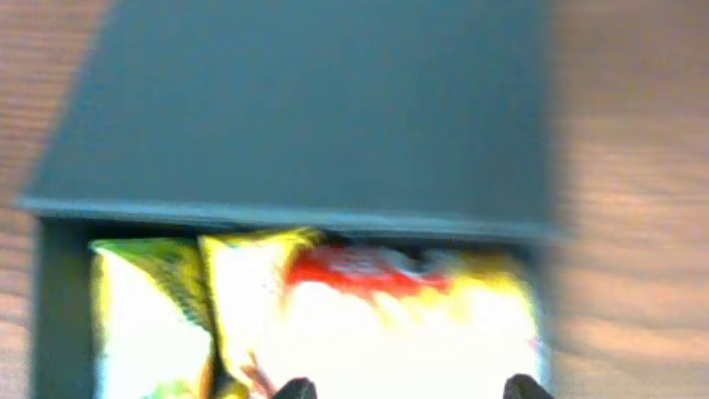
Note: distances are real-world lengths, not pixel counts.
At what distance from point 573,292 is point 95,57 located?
0.247 meters

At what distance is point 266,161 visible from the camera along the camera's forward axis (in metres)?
0.199

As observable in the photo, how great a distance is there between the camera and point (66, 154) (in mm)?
212

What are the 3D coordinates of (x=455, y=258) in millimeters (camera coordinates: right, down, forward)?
(41, 24, 202)

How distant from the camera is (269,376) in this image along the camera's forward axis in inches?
7.94

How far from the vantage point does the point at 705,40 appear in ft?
0.791

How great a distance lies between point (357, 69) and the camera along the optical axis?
0.215m

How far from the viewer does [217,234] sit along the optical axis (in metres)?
0.253

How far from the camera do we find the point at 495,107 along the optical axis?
0.648 feet

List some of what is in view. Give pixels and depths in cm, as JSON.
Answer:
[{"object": "container", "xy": [55, 371], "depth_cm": 21.1}]

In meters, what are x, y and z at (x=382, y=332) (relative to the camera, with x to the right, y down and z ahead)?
(0.011, 0.050, 0.190)

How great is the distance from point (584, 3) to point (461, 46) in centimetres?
8.7

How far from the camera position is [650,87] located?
0.244 meters

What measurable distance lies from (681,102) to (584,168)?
0.191 ft

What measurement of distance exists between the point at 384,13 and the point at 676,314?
8.00 inches

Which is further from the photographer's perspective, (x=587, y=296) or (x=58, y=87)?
(x=58, y=87)

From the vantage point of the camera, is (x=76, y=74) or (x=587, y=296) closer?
(x=587, y=296)
